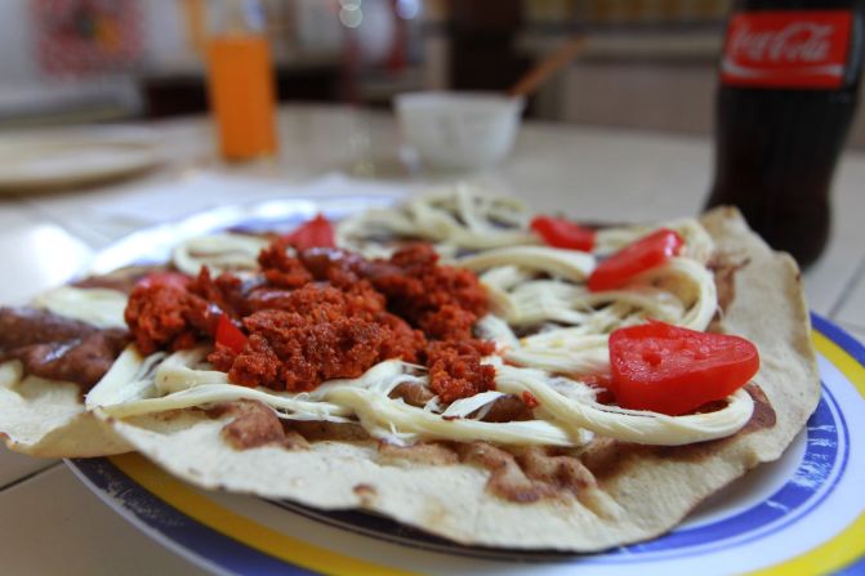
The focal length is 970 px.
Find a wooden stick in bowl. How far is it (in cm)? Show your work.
Pixel: (548, 67)
Endpoints: (511, 96), (585, 38)
Size in the image = √((585 − 511)² + (96 − 38)²) = 94 px
Actual size ≈ 8.3 cm
Distance = focal length × actual size / size in the image = 970 × 8.3 / 94 = 85.6 cm
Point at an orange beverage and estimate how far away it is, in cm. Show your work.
Pixel: (242, 94)
Endpoints: (235, 34), (250, 159)
Size in the image = √((250 − 235)² + (159 − 34)²) = 126 px
Actual size ≈ 11.7 cm
Distance = focal length × actual size / size in the image = 970 × 11.7 / 126 = 90.1 cm
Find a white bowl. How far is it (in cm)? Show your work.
Pixel: (459, 126)
Endpoints: (400, 124), (516, 130)
Size in the image = √((516 − 400)² + (130 − 124)²) = 116 px
Actual size ≈ 10.1 cm
Distance = focal length × actual size / size in the image = 970 × 10.1 / 116 = 84.5 cm
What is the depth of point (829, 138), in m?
0.55
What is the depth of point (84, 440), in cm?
39.0
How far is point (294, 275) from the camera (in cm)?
48.6
